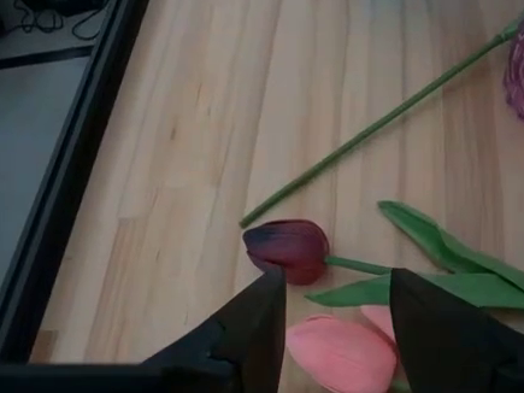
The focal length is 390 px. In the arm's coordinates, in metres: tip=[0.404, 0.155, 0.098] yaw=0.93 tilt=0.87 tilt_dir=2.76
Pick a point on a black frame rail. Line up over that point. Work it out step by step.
Black frame rail: at (64, 181)
Where the gripper would land: (381, 337)
Offset right in the picture: about -0.206 m
Offset up in the picture: about 0.114 m
Picture right, in the arm's axes = (cos(yaw), sin(yaw)) = (cos(0.93), sin(0.93)) = (0.598, 0.802)
Picture up, in the arm's axes = (-sin(yaw), cos(yaw)) = (-0.802, 0.598)
Move = offset right * picture right + offset up * picture up = -0.206 * (0.598, 0.802) + 0.114 * (-0.802, 0.598) = (-0.215, -0.097) m
New position = tip + move = (0.404, 0.155) + (-0.215, -0.097) = (0.189, 0.058) m
Length of the move = sqrt((-0.215)^2 + (-0.097)^2) = 0.236 m
Lined up already (within 0.02 m)? 0.236 >= 0.02, so no
